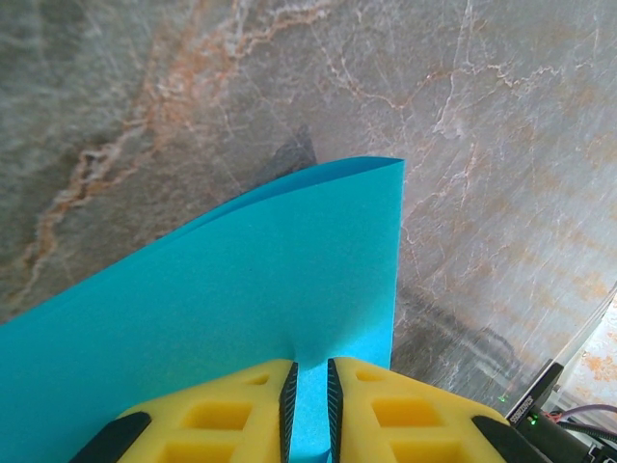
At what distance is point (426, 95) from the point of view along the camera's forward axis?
8.2cm

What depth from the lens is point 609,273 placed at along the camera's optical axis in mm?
427

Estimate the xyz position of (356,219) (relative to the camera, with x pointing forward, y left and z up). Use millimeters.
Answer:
(79, -11, 3)

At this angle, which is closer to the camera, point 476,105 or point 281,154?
point 281,154

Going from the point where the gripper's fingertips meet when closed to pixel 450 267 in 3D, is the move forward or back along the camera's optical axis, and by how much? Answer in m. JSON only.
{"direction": "forward", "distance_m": 0.036}

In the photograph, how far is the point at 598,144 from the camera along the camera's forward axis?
181 mm

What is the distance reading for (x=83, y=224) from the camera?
0.158 ft

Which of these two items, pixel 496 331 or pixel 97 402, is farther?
pixel 496 331

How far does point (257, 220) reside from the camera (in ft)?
0.211

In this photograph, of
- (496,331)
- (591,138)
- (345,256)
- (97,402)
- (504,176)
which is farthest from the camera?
(496,331)

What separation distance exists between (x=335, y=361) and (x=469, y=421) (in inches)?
1.21

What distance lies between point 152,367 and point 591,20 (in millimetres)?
156

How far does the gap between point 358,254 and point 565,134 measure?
0.386 feet

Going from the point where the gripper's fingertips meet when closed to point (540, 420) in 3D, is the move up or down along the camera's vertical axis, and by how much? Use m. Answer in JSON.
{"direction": "down", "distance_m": 0.168}

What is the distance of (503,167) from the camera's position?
0.122 meters

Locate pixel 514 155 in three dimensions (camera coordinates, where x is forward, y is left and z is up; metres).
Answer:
(0.124, -0.069, 0.025)

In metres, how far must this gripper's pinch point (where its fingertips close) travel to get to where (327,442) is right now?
0.041

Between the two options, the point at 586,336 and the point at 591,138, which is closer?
the point at 591,138

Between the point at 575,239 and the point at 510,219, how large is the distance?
5.04 inches

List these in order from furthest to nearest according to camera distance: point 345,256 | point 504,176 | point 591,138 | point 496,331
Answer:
point 496,331 > point 591,138 > point 504,176 > point 345,256

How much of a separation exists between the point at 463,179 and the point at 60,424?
10.7 centimetres

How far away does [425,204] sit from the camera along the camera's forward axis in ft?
0.330

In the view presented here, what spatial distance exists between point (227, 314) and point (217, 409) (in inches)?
0.71

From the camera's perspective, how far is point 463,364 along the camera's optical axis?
7.61 inches

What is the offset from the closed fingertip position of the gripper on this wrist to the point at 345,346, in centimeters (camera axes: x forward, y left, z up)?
(0.6, -1.0, 0.5)

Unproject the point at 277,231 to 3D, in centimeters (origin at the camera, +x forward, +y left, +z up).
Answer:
(6.8, 0.5, 0.0)

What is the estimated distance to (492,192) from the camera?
12.5 centimetres
